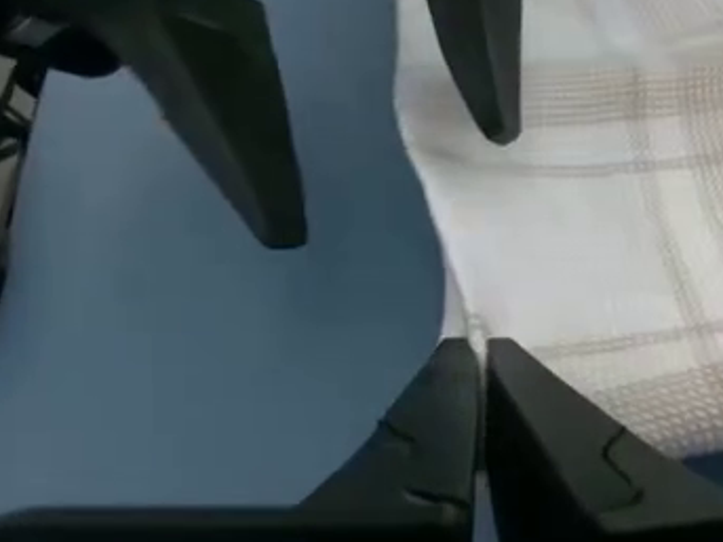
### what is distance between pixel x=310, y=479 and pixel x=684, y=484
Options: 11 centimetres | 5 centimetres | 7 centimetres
11 centimetres

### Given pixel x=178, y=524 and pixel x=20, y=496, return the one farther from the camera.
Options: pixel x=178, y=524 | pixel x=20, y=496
pixel x=20, y=496

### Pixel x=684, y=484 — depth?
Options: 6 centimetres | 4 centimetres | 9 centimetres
6 centimetres

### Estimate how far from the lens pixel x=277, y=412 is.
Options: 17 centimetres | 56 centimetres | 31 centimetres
17 centimetres

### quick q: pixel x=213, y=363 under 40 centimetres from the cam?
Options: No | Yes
Yes

